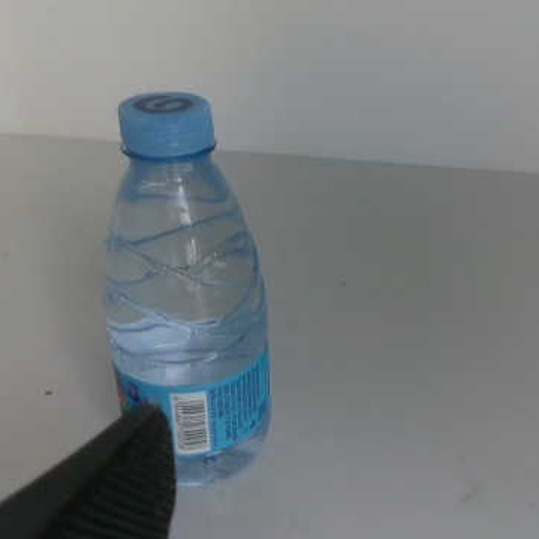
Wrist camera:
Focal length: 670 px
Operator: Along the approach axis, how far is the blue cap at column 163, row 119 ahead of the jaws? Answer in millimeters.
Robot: Roughly 120 millimeters.
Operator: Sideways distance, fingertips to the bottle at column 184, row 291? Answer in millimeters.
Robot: Left 64 millimeters.
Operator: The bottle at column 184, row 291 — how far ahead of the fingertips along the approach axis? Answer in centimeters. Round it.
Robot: Roughly 13 centimeters.
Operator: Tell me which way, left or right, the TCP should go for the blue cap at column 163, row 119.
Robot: Left.
